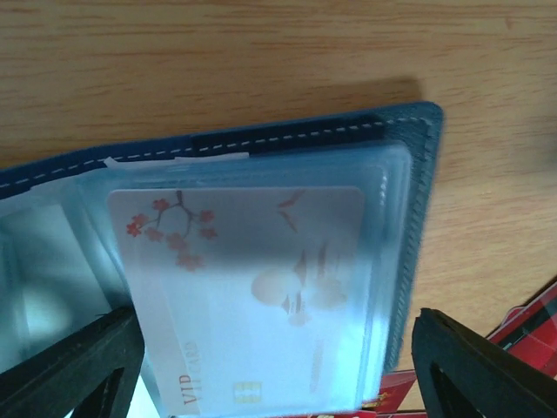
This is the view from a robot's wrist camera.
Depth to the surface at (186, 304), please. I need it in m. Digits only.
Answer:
0.085
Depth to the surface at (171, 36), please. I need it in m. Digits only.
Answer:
0.064
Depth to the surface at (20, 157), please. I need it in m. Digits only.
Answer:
0.069
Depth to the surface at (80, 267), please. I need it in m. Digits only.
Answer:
0.081
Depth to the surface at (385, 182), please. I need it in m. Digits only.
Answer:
0.077
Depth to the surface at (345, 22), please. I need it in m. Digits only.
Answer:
0.070
